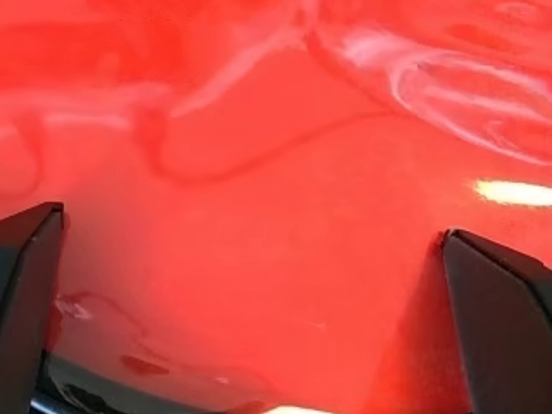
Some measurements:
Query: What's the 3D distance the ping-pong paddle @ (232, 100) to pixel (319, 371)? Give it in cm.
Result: 5.8cm.
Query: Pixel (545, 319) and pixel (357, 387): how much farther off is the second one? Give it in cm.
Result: 3.1cm.
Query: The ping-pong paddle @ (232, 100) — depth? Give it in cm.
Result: 14.4cm.
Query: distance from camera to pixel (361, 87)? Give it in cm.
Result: 15.0cm.
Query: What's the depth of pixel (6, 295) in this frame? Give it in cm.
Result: 8.8cm.
